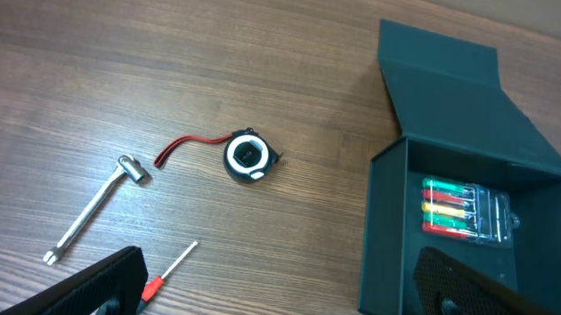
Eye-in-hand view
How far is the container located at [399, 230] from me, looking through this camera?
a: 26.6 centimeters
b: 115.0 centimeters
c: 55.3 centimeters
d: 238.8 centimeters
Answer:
a
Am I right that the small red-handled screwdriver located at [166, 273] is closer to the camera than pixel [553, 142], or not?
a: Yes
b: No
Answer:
a
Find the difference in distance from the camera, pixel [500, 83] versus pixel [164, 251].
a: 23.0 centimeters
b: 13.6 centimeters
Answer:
b
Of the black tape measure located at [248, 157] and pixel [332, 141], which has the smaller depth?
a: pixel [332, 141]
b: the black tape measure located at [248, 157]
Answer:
b
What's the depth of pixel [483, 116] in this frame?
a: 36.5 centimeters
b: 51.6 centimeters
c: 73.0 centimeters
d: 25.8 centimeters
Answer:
a
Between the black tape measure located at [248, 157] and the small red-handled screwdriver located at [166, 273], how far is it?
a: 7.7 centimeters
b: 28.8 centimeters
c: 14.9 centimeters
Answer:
c
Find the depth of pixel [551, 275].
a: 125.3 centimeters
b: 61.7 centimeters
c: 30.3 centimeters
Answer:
c
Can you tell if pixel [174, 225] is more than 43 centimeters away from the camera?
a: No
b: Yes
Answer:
a
